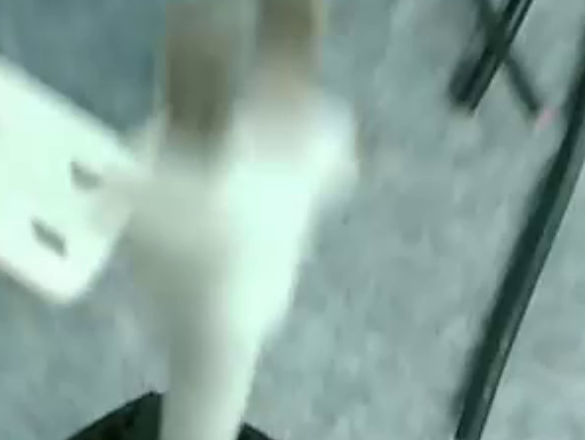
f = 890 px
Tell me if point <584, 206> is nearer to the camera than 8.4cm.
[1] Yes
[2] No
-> 2
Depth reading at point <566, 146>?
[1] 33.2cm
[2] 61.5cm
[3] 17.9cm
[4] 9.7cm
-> 3
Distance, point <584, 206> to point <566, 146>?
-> 1.3cm.
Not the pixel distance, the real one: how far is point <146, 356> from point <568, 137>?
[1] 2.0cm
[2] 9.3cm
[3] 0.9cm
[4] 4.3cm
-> 2
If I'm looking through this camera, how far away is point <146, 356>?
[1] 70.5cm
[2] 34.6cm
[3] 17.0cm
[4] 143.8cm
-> 3
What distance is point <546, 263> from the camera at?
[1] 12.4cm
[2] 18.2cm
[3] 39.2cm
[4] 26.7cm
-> 2
